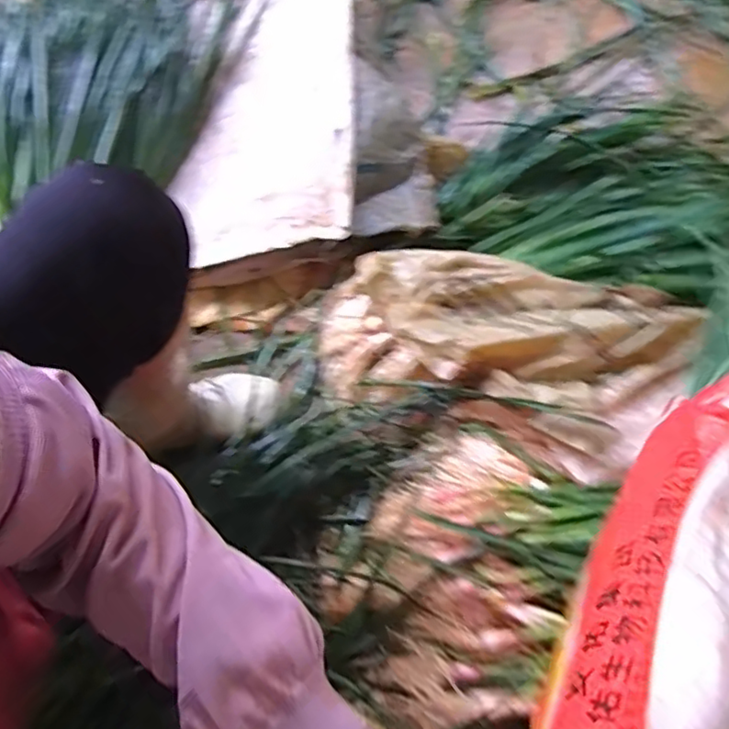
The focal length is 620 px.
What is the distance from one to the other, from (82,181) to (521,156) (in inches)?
27.30

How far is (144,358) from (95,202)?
0.450 feet

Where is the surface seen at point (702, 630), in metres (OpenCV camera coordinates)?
(0.172, 0.136, 0.358)

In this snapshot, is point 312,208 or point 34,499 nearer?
point 34,499

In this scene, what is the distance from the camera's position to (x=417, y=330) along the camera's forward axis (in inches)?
27.56

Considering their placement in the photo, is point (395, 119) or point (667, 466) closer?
point (667, 466)

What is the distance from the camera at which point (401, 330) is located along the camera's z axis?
2.313 feet

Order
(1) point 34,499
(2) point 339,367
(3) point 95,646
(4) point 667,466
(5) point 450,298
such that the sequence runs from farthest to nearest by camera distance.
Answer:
(2) point 339,367 → (5) point 450,298 → (3) point 95,646 → (4) point 667,466 → (1) point 34,499

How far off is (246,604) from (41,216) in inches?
10.01

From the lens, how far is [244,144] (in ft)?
2.972

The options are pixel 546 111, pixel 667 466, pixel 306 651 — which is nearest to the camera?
pixel 306 651

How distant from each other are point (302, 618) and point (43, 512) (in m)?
0.137

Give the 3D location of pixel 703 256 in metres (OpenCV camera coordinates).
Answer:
(0.381, -0.126, 0.758)

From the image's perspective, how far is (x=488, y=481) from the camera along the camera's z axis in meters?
0.681

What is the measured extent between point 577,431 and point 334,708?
0.420 meters

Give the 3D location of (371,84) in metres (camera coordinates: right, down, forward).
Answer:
(0.008, -0.398, 0.865)

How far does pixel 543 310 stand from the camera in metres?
0.683

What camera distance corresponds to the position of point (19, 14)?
0.860 metres

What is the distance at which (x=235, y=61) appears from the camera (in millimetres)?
896

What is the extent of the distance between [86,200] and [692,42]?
3.728ft

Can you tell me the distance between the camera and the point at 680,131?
3.381ft

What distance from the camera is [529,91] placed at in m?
1.045
